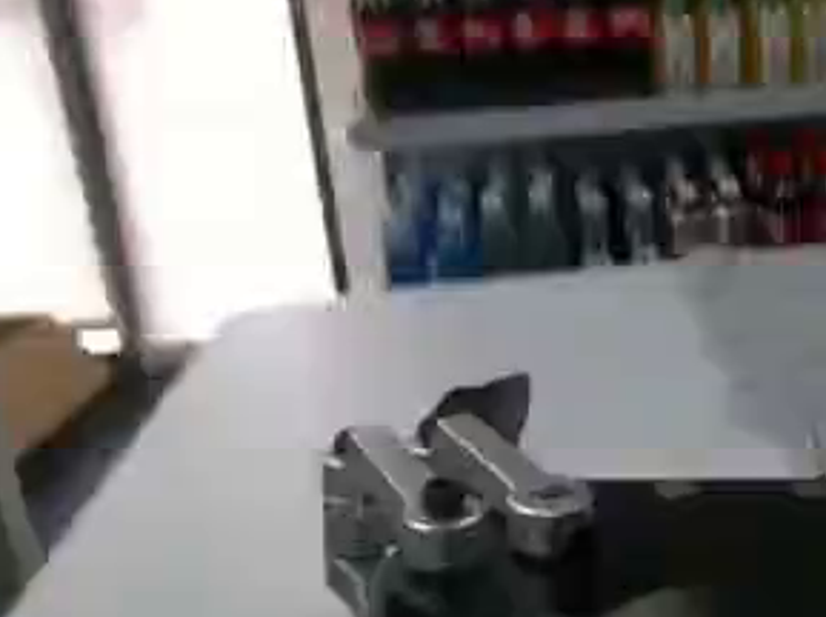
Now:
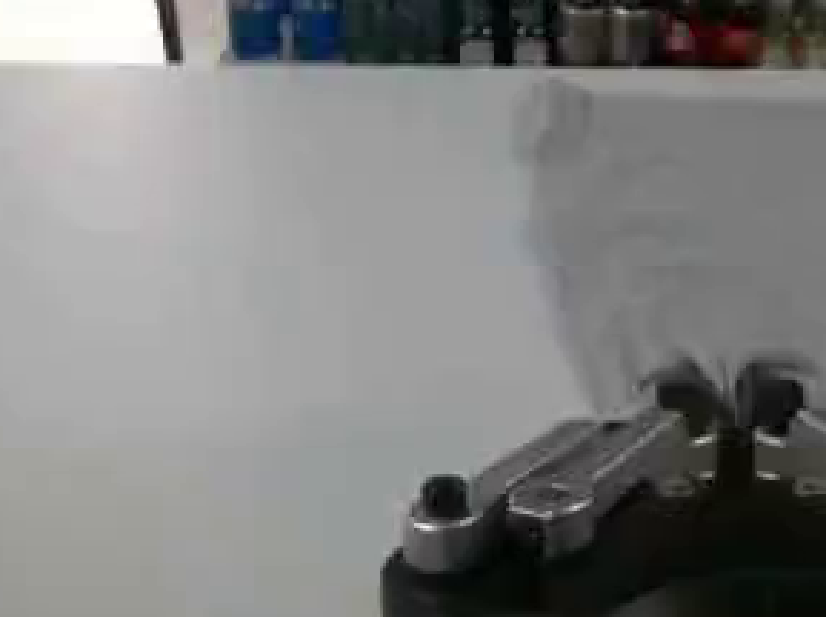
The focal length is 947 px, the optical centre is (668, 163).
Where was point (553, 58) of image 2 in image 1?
[665, 257]
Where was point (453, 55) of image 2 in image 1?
[576, 265]
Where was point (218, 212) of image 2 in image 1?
[427, 392]
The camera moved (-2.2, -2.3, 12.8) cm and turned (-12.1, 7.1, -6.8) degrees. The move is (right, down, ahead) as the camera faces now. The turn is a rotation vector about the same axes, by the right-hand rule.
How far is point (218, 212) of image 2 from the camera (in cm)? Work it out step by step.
Match in image 1: (427, 392)
Lens distortion: small
Corrected for the turn = (427, 392) rotated by (12.1, -7.1, 6.8) degrees = (291, 156)
Shift in x = 291 - 218 = 73 px
Pixels from centre = 291 - 668 = -377 px
Depth = (focal length · move right - pixels from centre · move ahead) / shift = (947 · (-2.2) - (-377) · 12.8) / 73 = (-2083.4 - (-4825.6)) / 73 = 2742.2 / 73 = 37.6 cm
